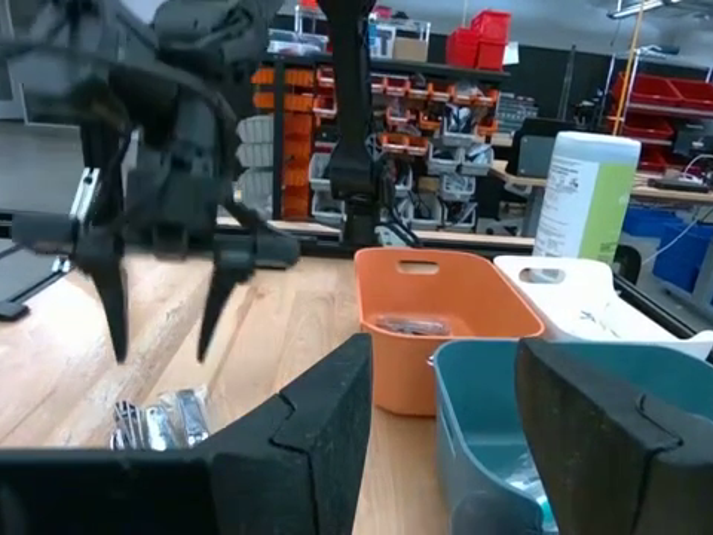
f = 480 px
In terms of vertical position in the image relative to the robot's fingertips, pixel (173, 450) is further down.
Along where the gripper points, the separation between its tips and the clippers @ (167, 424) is 18.9 cm.
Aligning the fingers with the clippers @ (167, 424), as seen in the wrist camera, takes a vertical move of 17.1 cm down.
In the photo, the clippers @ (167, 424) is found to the left of the gripper.
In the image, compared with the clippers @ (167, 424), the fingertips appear higher.
